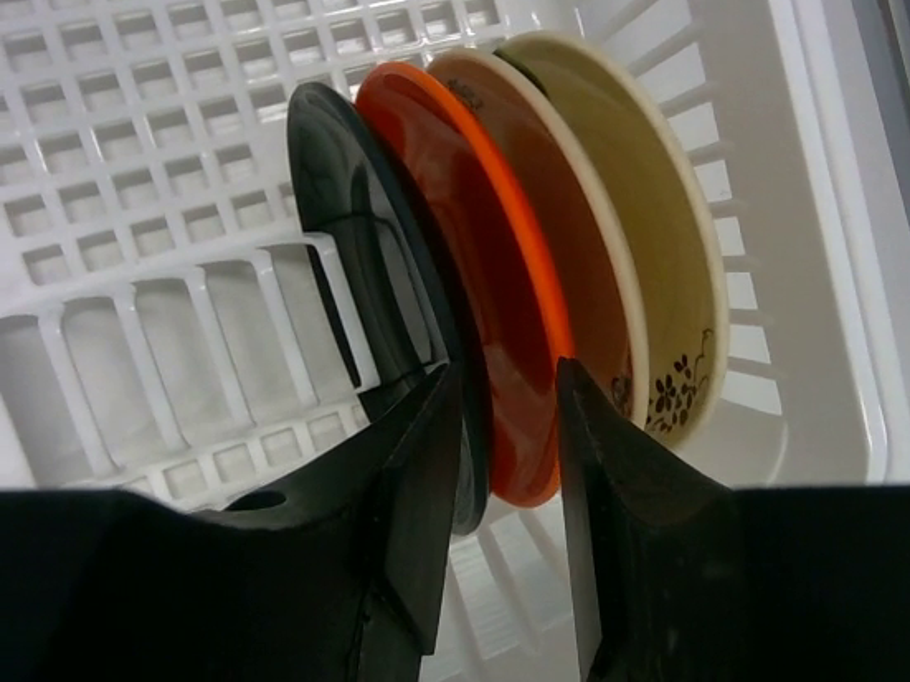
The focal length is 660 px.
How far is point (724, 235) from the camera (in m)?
0.217
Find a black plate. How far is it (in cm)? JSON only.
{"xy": [357, 195], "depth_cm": 18.9}
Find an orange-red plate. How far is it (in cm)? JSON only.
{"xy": [483, 210], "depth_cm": 16.7}
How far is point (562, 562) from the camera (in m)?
0.295
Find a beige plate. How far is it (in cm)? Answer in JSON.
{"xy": [633, 149], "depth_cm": 17.4}
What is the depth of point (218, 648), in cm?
4.3
